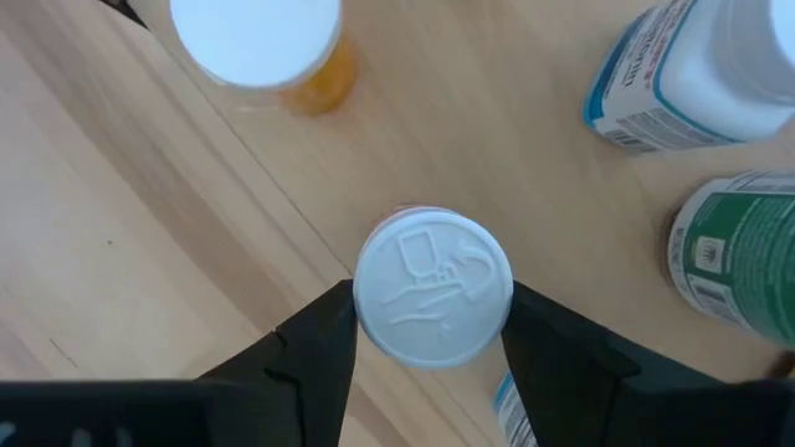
> is the white-capped bottle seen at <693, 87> left or right of the white cap seen at <431, 278> in this picture?
right
> Relative to the photo, should the white cap seen at <431, 278> be pushed down or up so it arrives at the white-capped bottle?
up
